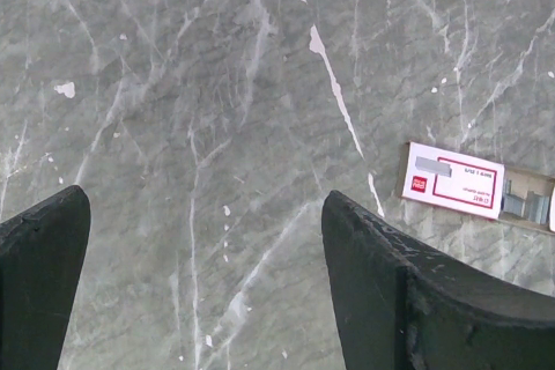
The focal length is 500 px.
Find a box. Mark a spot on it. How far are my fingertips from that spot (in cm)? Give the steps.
Where the fingertips would meet: pixel (203, 197), depth ~ 14.9 cm
Box: pixel (451, 180), depth ~ 33.4 cm
Forward = object depth - fingertip depth = 33.4 - 14.9 = 18.5 cm
Right of the fingertips ~ 15.8 cm
Down from the fingertips ~ 1.1 cm
Distance = sqrt(forward**2 + right**2 + down**2) = sqrt(18.5**2 + 15.8**2 + 1.1**2) = 24.4 cm
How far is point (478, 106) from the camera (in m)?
0.360
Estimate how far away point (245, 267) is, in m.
0.325
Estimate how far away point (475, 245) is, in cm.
33.9
